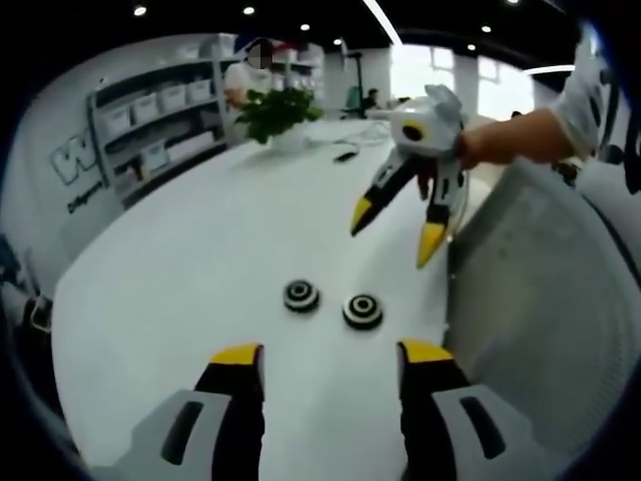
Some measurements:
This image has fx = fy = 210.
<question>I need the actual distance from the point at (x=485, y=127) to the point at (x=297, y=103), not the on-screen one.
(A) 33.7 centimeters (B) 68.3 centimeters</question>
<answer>(B)</answer>
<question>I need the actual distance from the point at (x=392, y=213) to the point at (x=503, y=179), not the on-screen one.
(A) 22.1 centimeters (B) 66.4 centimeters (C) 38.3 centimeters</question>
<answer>(A)</answer>
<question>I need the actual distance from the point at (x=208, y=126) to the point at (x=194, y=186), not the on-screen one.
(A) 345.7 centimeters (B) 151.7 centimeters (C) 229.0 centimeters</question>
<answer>(C)</answer>
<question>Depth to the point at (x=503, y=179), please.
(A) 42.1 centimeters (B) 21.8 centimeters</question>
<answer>(B)</answer>
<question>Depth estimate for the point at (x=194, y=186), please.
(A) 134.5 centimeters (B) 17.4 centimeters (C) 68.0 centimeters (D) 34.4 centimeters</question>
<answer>(C)</answer>
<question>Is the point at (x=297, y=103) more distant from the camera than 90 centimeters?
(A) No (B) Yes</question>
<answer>(A)</answer>
